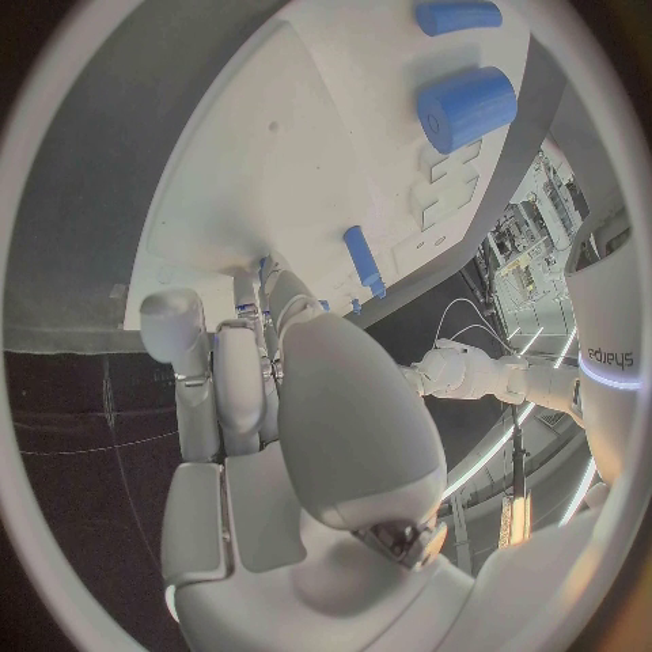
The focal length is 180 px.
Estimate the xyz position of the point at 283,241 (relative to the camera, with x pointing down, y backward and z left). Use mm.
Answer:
(-52, -134, 28)

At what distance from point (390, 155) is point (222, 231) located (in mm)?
122

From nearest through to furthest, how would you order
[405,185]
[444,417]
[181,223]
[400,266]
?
[181,223] < [405,185] < [400,266] < [444,417]

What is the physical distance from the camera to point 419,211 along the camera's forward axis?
0.148 m

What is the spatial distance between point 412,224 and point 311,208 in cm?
13.8

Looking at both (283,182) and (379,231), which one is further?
(379,231)

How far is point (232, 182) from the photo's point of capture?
0.078m

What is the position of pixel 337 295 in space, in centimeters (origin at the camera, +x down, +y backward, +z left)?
(-3.9, -29.5, -2.9)

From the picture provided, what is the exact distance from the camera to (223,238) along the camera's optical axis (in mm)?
105

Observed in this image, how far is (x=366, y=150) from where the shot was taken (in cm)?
9.5

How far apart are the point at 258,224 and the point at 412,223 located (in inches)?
6.77

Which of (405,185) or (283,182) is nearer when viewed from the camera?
(283,182)

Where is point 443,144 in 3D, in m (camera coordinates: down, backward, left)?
(-0.085, -0.073, -0.073)

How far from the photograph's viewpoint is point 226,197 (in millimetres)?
83

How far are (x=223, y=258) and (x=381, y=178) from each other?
0.128 metres

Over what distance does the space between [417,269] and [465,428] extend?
110.7 cm

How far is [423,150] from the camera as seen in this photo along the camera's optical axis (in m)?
0.102

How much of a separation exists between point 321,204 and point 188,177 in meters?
0.086

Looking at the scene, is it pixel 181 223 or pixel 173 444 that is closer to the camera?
pixel 181 223

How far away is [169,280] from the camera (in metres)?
0.118

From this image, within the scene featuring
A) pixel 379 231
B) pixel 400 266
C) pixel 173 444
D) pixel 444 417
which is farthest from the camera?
pixel 444 417

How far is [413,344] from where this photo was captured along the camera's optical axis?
29.17 inches

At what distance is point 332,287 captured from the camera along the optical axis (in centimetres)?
25.8
